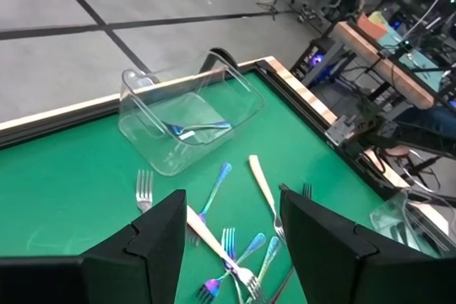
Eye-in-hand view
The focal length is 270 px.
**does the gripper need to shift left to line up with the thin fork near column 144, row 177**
yep

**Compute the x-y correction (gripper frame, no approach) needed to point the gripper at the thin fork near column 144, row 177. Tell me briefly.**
Go 11.6cm to the left and 13.2cm down.

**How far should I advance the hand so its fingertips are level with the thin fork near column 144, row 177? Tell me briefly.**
30.9cm ahead.

